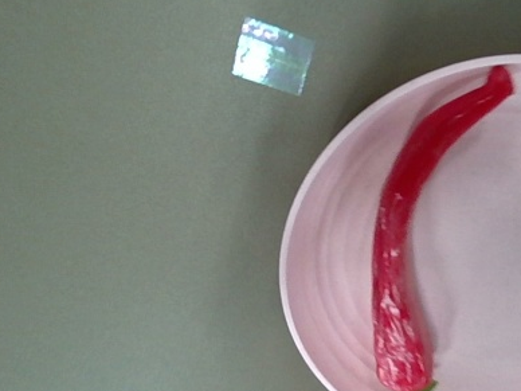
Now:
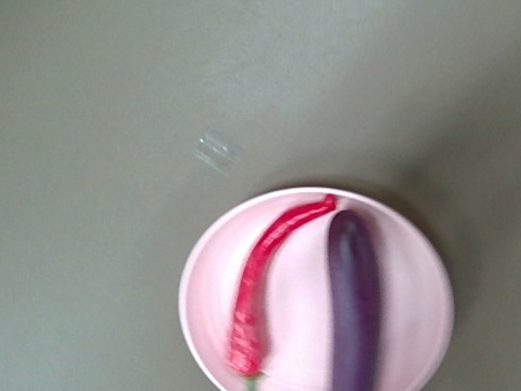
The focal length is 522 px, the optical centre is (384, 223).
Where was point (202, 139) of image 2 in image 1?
[243, 43]
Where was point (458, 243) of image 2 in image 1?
out of view
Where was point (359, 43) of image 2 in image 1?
out of view
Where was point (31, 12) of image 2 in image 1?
out of view
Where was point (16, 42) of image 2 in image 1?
out of view
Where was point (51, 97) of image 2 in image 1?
out of view
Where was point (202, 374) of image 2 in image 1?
out of view
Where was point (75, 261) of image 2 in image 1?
[115, 293]
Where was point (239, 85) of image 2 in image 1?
out of view
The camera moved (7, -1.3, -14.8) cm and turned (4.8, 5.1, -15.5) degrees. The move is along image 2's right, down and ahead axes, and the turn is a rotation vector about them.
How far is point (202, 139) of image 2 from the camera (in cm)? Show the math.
Match in image 1: (243, 43)
Lens distortion: small
With the camera's turn undone = (243, 43) rotated by (-4.8, -5.1, 15.5) degrees = (245, 50)
Shift in y = 50 − 139 = -89 px
Pixels from centre = 50 − 223 = -173 px
Depth = (focal length × move down − pixels from centre × move ahead) / shift = (522 × (-1.3) − (-173) × (-14.8)) / (-89) = (-678.6 − 2560.4) / (-89) = -3239 / (-89) = 36.4 cm
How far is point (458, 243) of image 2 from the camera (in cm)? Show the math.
Match in image 1: out of view, so can't triangulate
Depth ≈ 39.4 cm
